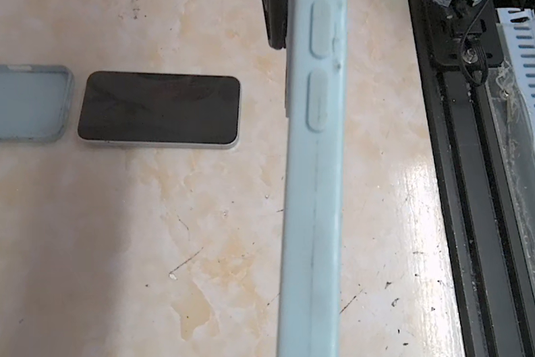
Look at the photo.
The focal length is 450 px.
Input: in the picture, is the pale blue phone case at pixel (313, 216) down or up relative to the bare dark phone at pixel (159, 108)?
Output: down
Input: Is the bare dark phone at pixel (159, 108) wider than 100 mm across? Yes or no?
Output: No
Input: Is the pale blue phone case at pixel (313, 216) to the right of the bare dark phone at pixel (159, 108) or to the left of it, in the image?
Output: right
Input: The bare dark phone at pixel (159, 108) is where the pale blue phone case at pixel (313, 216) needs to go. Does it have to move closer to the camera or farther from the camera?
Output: farther
